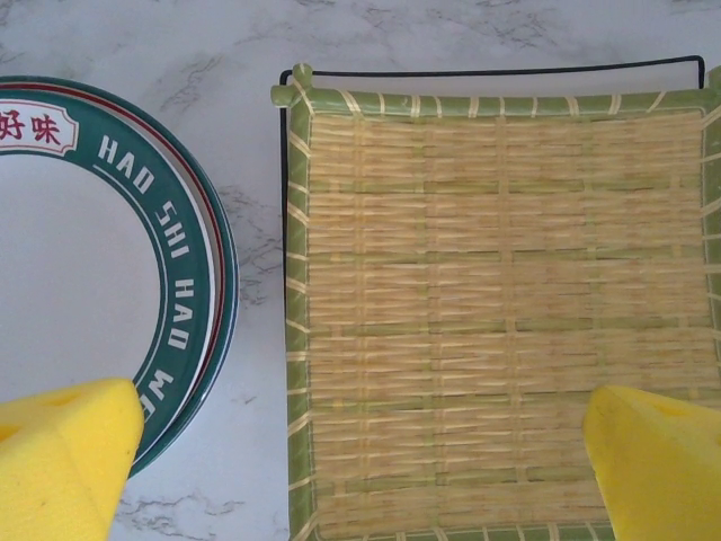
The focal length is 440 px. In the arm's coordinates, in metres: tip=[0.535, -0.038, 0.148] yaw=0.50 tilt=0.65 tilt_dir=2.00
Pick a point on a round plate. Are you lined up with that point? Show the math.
Round plate: at (186, 293)
Going straight down, the gripper lands at: (351, 363)
Gap right in the picture ≈ -0.072 m
Gap up in the picture ≈ 0.030 m
Picture right, in the arm's axes = (cos(yaw), sin(yaw)) = (cos(0.50), sin(0.50)) = (0.878, 0.479)
Picture up, in the arm's axes = (-sin(yaw), cos(yaw)) = (-0.479, 0.878)
Move = gap right × picture right + gap up × picture up = -0.072 × (0.878, 0.479) + 0.030 × (-0.479, 0.878) = (-0.078, -0.008) m
Goal = tip + move = (0.535, -0.038) + (-0.078, -0.008) = (0.457, -0.046) m
Length of the move = √((-0.078)² + (-0.008)²) = 0.078 m
Lined up (within 0.02 m)? 0.078 ≥ 0.02, so no
